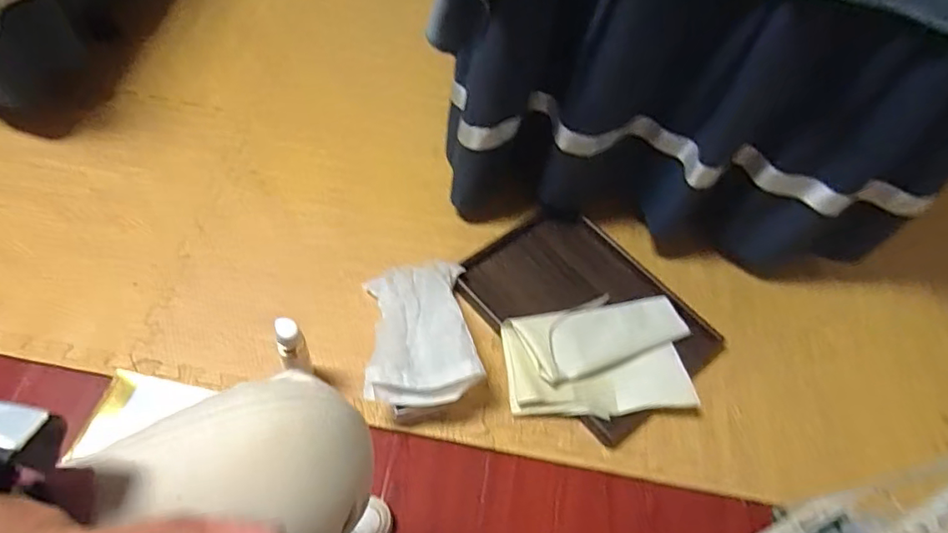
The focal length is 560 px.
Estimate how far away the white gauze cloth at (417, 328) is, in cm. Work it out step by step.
Edges: (427, 264), (426, 409)
Real span ≈ 23.4 cm
Span in pixels = √((427 − 426)² + (409 − 264)²) = 145 px
Depth = focal length × real span / span in pixels = 560 × 23.4 / 145 = 90.4 cm
